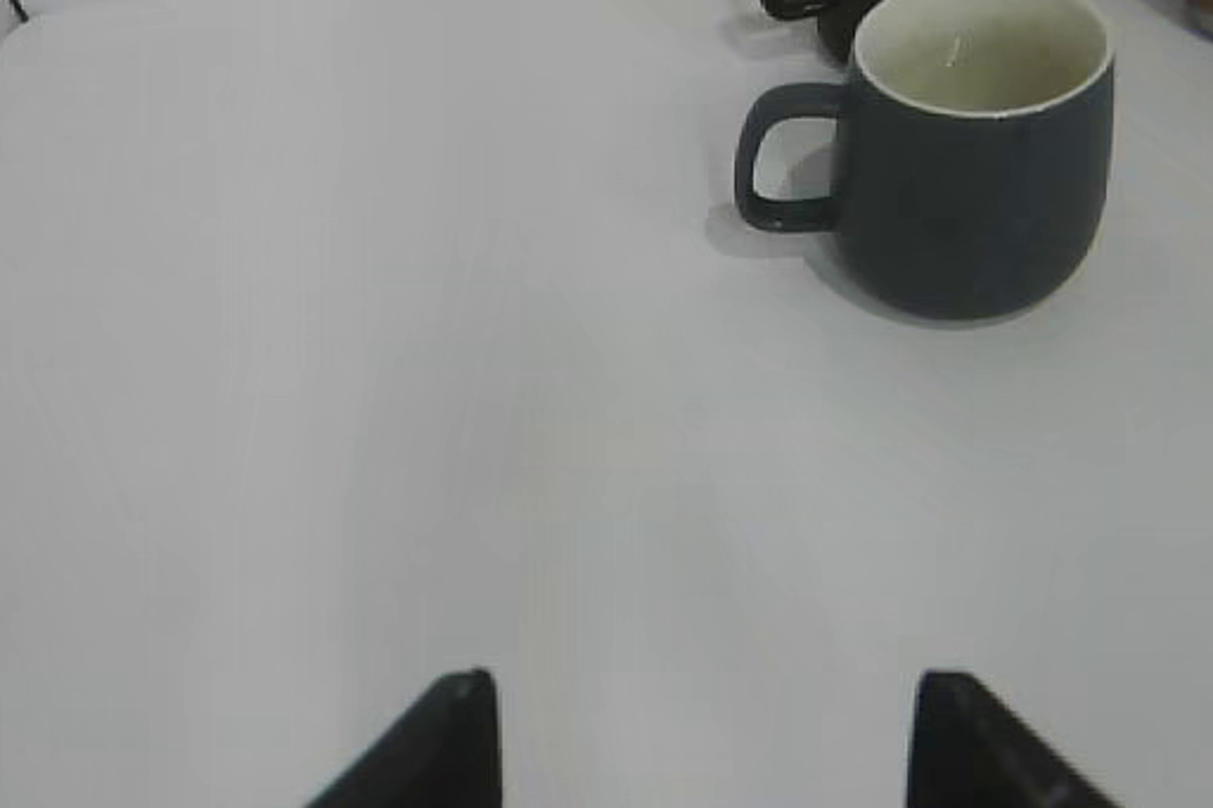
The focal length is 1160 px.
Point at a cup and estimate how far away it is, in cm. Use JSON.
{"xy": [967, 74], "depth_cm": 39.8}
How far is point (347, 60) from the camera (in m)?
0.54
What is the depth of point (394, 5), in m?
0.56
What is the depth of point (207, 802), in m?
0.31
